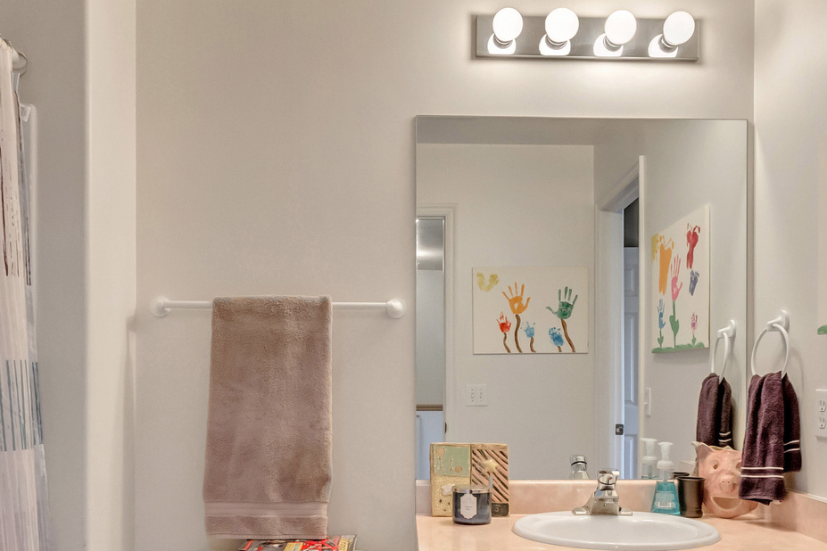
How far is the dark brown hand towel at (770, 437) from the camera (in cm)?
210.5
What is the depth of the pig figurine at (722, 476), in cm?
223.4
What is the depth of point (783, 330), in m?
2.157
